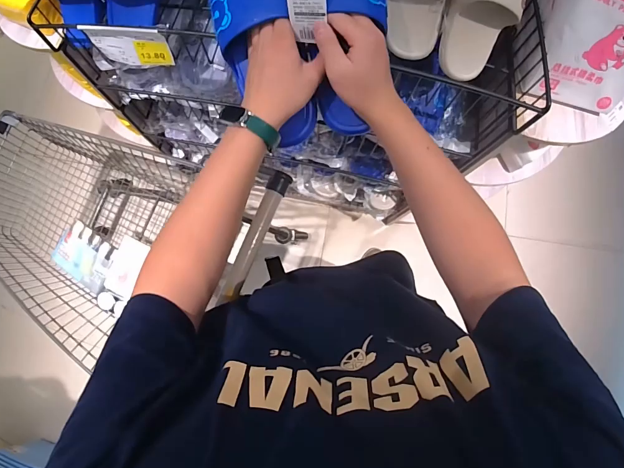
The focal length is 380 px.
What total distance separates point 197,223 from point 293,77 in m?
0.178

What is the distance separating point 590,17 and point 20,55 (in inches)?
82.59

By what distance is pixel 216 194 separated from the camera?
14.33 inches

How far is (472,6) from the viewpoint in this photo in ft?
1.344

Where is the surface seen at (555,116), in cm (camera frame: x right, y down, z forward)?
(41.8, -18.1, 53.0)

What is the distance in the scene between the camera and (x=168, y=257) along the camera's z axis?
13.77 inches

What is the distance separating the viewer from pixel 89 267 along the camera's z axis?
94.9 centimetres

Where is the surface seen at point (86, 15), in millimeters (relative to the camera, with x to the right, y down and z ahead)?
(-358, -340, 457)

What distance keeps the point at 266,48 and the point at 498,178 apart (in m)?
0.655

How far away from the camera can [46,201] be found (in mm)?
975

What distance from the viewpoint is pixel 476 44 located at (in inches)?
18.81

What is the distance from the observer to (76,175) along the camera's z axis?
1.000 meters

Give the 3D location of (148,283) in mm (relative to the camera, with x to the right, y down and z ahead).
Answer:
(-159, 52, 352)

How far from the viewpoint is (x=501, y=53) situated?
0.543 meters

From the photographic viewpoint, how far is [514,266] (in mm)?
355
